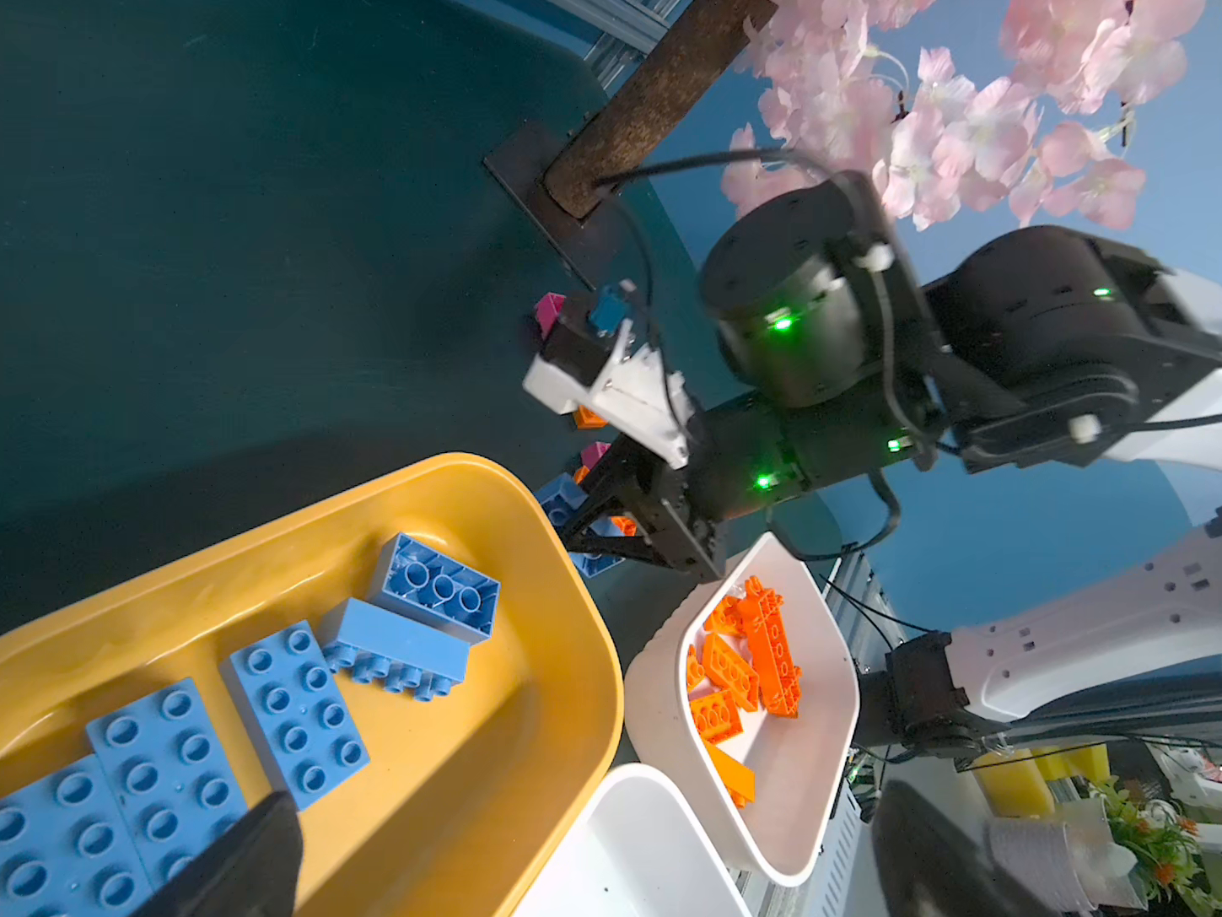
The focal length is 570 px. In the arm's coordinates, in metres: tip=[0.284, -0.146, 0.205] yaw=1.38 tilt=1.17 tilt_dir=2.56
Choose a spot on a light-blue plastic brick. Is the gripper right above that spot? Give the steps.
Light-blue plastic brick: at (392, 651)
Spot straight below the gripper: (234, 844)
Gap right in the image: about 0.037 m
Gap up in the image: about 0.069 m
Image right, in the arm's axes = (cos(yaw), sin(yaw)) = (cos(1.38), sin(1.38)) = (0.190, 0.982)
Image up, in the arm's axes = (-sin(yaw), cos(yaw)) = (-0.982, 0.190)
Move = gap right * image right + gap up * image up = 0.037 * (0.190, 0.982) + 0.069 * (-0.982, 0.190) = (-0.061, 0.049) m
Target = tip + move = (0.284, -0.146) + (-0.061, 0.049) = (0.223, -0.097) m
Length of the move = sqrt((-0.061)^2 + 0.049^2) = 0.078 m
Lined up (within 0.02 m)? 0.078 >= 0.02, so no
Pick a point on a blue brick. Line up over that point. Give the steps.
Blue brick: at (50, 841)
Spot straight below the gripper: (234, 844)
Gap right in the image: about -0.057 m
Gap up in the image: about 0.000 m
Image right, in the arm's axes = (cos(yaw), sin(yaw)) = (cos(1.38), sin(1.38)) = (0.190, 0.982)
Image up, in the arm's axes = (-sin(yaw), cos(yaw)) = (-0.982, 0.190)
Move = gap right * image right + gap up * image up = -0.057 * (0.190, 0.982) + 0.000 * (-0.982, 0.190) = (-0.011, -0.056) m
Target = tip + move = (0.284, -0.146) + (-0.011, -0.056) = (0.273, -0.202) m
Length of the move = sqrt((-0.011)^2 + (-0.056)^2) = 0.057 m
Lined up before moving (within 0.02 m)? 0.057 >= 0.02, so no
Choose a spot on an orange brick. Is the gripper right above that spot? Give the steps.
Orange brick: at (729, 672)
Spot straight below the gripper: (234, 844)
Gap right in the image: about 0.329 m
Gap up in the image: about 0.112 m
Image right, in the arm's axes = (cos(yaw), sin(yaw)) = (cos(1.38), sin(1.38)) = (0.190, 0.982)
Image up, in the arm's axes = (-sin(yaw), cos(yaw)) = (-0.982, 0.190)
Move = gap right * image right + gap up * image up = 0.329 * (0.190, 0.982) + 0.112 * (-0.982, 0.190) = (-0.047, 0.344) m
Target = tip + move = (0.284, -0.146) + (-0.047, 0.344) = (0.237, 0.198) m
Length of the move = sqrt((-0.047)^2 + 0.344^2) = 0.347 m
Lined up (within 0.02 m)? 0.347 >= 0.02, so no
